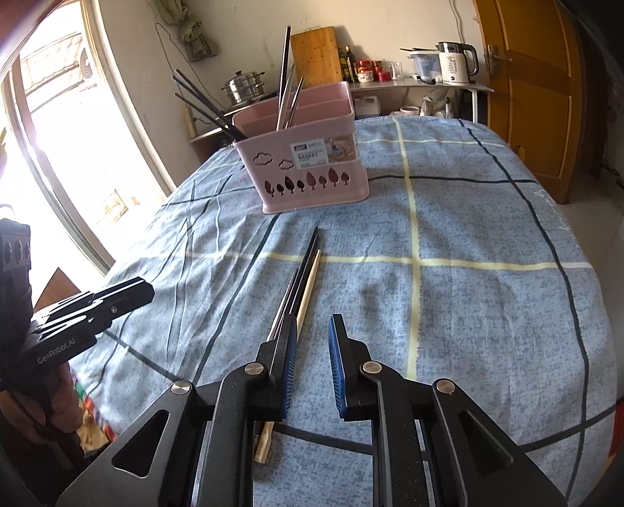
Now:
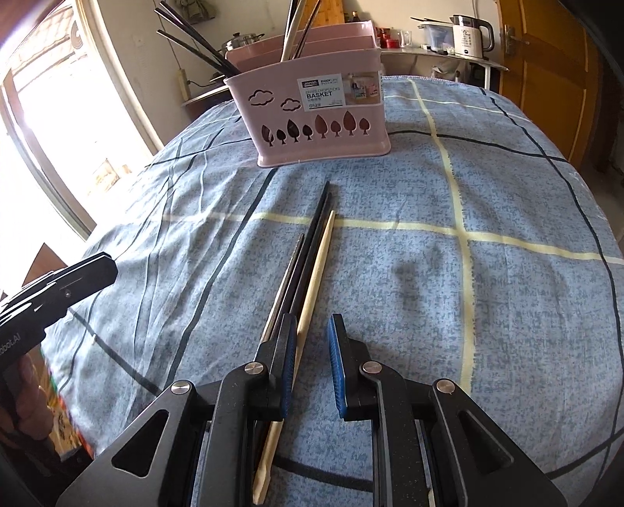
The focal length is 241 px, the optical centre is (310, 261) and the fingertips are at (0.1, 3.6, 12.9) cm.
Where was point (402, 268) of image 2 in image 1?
[366, 289]
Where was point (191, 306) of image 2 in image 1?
[215, 322]
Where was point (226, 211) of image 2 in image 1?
[239, 251]
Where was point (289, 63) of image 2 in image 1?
[283, 132]
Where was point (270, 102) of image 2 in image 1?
[270, 162]
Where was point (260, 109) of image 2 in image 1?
[262, 168]
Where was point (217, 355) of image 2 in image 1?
[235, 355]
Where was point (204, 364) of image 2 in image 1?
[225, 361]
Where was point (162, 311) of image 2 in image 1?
[191, 326]
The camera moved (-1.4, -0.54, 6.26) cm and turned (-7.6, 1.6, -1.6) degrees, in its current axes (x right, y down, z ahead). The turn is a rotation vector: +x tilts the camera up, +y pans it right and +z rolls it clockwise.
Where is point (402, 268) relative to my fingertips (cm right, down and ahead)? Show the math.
In image 1: (366, 289)
Lens distortion: small
With the camera's turn undone = (366, 289) rotated by (7.6, -1.6, 1.6) degrees = (358, 258)
Disparity in x = 358 - 402 = -44 px
Pixels from centre = 358 - 310 = 48 px
Depth = (focal length * move right - pixels from centre * move ahead) / disparity = (241 * (-1.4) - 48 * 6.26) / (-44) = (-337.4 - 300.48) / (-44) = -637.88 / (-44) = 14.5 cm
Right of the camera ~ 5.8 cm
Down from the camera ~ 0.4 cm
From the fingertips = (right, down, depth) - fingertips = (5.8, 0.4, 14.5) - (0.1, 3.6, 12.9) = (5.7, -3.2, 1.6) cm
Is that point where the fingertips would close? no
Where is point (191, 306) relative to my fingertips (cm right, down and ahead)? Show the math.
In image 1: (215, 322)
Lens distortion: too large to triangulate
Estimated depth ~ 15.7 cm
Right of the camera ~ -8.6 cm
Down from the camera ~ 3.2 cm
From the fingertips = (right, down, depth) - fingertips = (-8.6, 3.2, 15.7) - (0.1, 3.6, 12.9) = (-8.7, -0.4, 2.8) cm
Is that point where the fingertips would close? no
